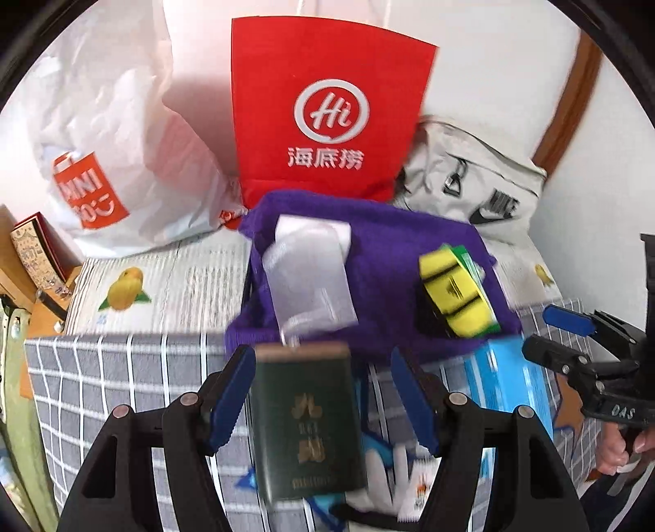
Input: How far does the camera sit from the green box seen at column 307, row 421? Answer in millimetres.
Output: Roughly 157 mm
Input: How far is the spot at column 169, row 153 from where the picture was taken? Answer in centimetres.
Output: Roughly 19 cm
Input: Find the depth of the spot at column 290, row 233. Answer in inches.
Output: Roughly 10 in
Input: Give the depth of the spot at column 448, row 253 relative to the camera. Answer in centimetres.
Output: Roughly 28 cm
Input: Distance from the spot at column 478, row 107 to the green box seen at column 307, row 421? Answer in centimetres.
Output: Roughly 59 cm
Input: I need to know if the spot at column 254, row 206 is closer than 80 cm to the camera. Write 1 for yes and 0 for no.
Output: 1
